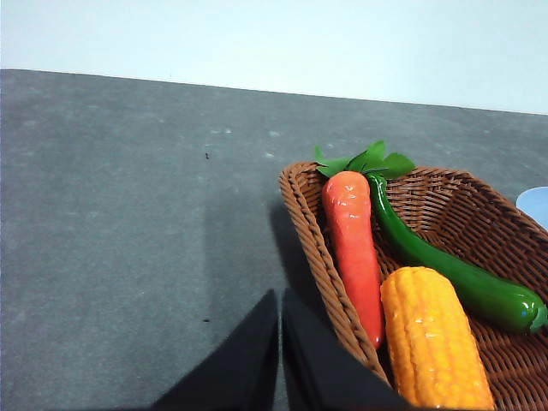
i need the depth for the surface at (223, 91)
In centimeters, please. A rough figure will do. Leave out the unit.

71

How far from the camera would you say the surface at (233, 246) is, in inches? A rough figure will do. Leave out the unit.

13

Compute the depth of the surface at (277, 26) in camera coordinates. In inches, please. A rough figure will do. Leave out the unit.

26

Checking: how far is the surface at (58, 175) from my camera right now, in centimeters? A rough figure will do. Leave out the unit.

39

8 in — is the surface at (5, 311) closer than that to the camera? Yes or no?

no

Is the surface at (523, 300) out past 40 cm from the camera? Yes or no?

no

